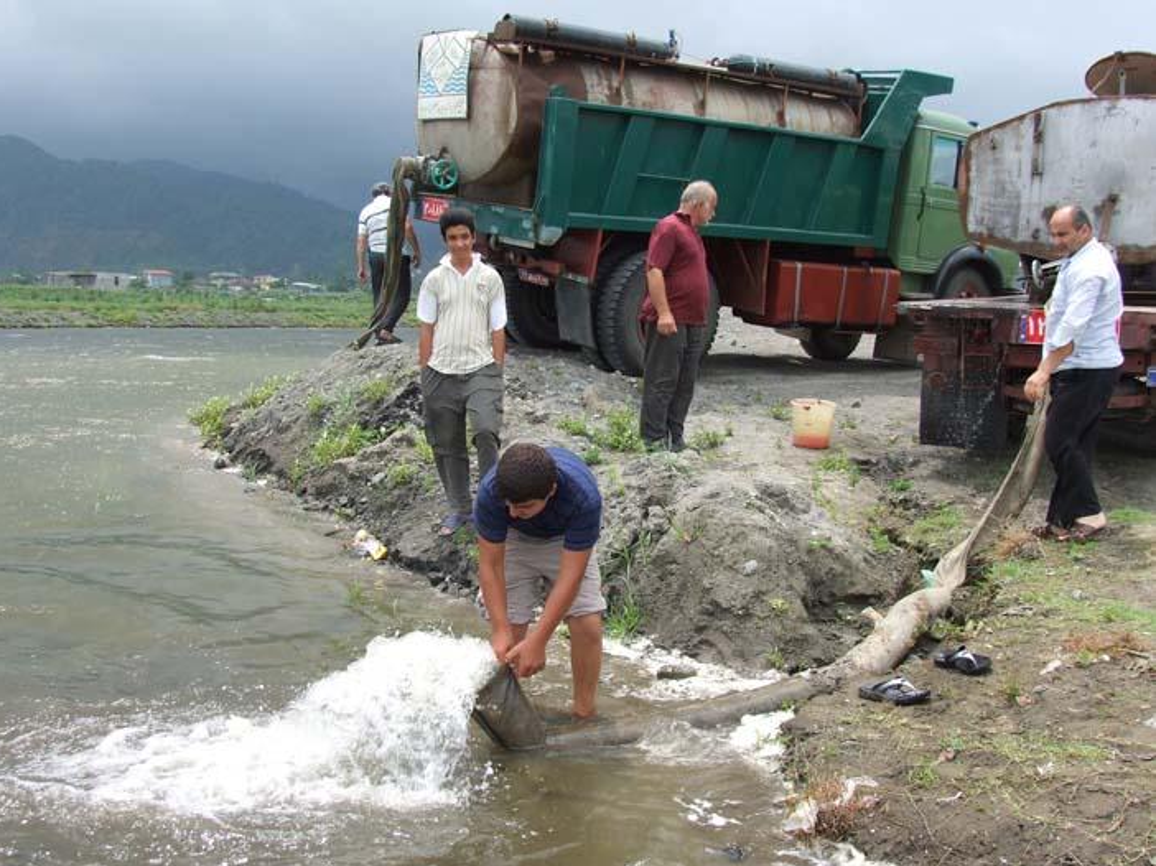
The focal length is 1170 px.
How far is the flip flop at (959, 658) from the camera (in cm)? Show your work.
Edges: (934, 655), (991, 671)
Physical size ≈ 26.6 cm
Size in pixels = √((991 − 934)² + (671 − 655)²) = 59 px
Distance = focal length × physical size / size in pixels = 1170 × 26.6 / 59 = 527.5 cm
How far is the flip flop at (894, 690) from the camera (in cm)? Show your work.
Edges: (859, 687), (929, 700)
Physical size ≈ 30.9 cm
Size in pixels = √((929 − 859)² + (700 − 687)²) = 71 px
Distance = focal length × physical size / size in pixels = 1170 × 30.9 / 71 = 509.2 cm
